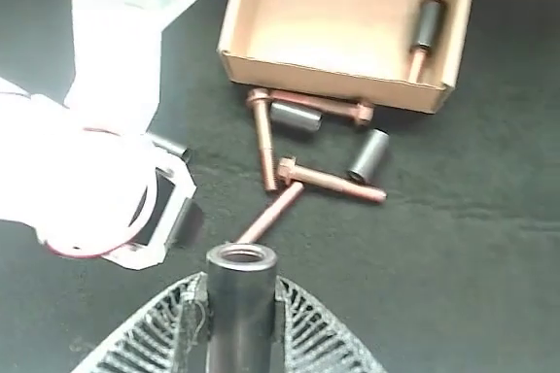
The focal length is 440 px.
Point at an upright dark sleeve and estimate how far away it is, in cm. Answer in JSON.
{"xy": [240, 329], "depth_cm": 11.7}
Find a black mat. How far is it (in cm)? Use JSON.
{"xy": [443, 287], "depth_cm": 28.7}
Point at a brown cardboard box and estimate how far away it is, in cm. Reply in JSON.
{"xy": [327, 76], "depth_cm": 29.0}
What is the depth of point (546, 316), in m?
0.272
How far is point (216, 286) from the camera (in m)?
0.117
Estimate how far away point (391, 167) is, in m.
0.309
